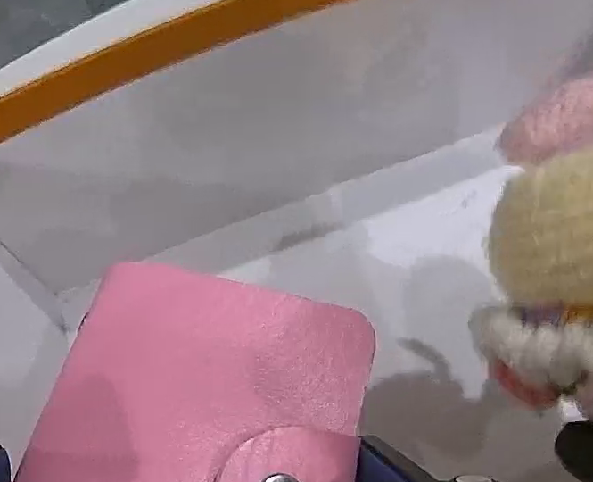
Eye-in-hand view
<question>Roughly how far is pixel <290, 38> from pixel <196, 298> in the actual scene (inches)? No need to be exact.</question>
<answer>Roughly 4 in.</answer>
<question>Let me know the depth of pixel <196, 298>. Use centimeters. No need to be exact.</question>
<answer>Roughly 15 cm.</answer>
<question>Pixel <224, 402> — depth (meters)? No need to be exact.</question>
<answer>Roughly 0.13 m.</answer>
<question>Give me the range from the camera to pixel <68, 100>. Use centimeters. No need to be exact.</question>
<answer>Roughly 19 cm.</answer>
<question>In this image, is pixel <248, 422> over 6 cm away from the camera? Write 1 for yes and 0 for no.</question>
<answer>1</answer>
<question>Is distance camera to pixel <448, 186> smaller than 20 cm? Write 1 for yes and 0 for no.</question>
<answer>0</answer>
